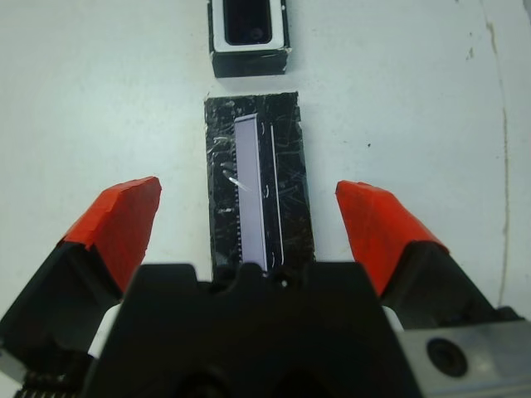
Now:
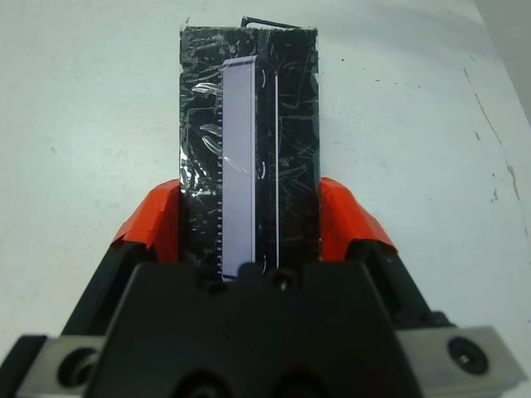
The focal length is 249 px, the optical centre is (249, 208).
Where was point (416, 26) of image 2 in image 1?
out of view
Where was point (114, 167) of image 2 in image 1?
[129, 94]
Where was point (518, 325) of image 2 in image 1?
[488, 164]
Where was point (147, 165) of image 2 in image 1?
[153, 88]
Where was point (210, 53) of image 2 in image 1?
moved
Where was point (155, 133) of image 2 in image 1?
[152, 59]
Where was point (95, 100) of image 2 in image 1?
[98, 42]
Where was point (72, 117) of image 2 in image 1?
[85, 61]
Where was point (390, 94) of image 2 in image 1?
out of view
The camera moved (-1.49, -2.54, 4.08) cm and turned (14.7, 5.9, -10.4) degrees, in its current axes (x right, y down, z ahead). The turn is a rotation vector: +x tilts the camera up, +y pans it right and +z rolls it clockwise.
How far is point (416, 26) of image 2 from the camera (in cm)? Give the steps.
In image 1: out of view, so can't triangulate
Depth ≈ 22.9 cm
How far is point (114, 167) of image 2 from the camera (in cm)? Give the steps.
In image 1: (129, 94)
Lens distortion: small
Corrected for the turn = (129, 94) rotated by (-14.7, -5.9, 10.4) degrees = (125, 140)
Shift in y = 140 - 167 = -27 px
Pixels from centre = 140 - 208 = -68 px
Depth = (focal length * move down - pixels from centre * move ahead) / shift = (249 * (-2.54) - (-68) * 4.08) / (-27) = (-632.46 - (-277.44)) / (-27) = -355.02 / (-27) = 13.1 cm
